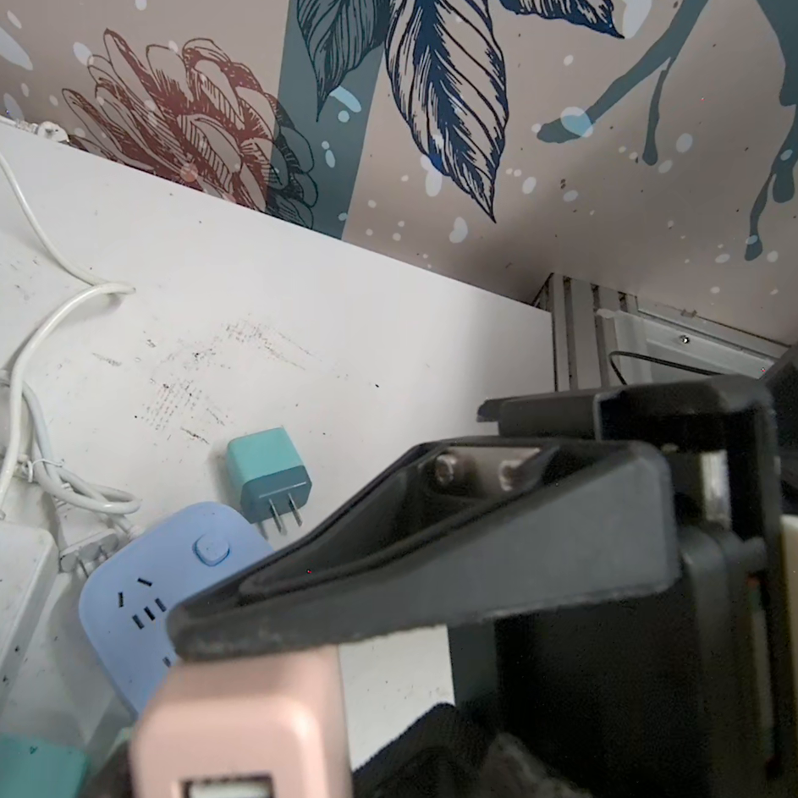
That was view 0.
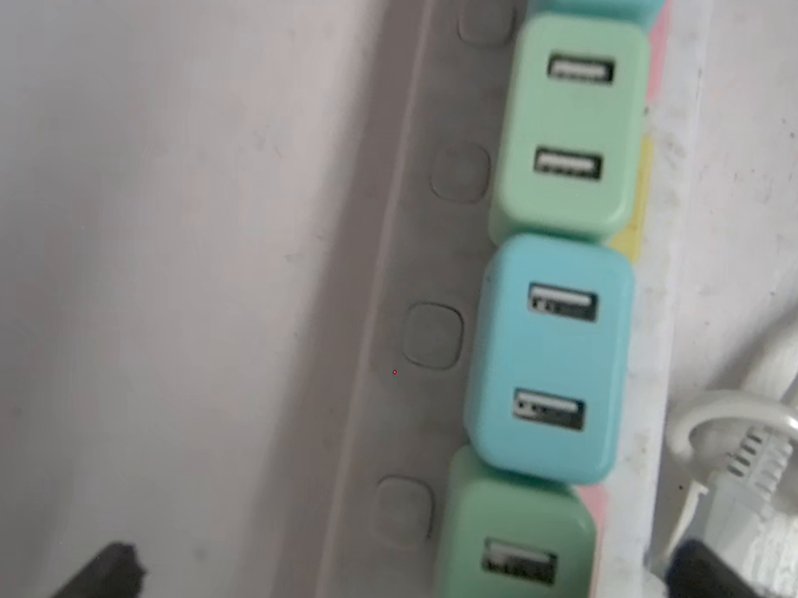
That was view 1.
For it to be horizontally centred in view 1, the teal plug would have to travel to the left.
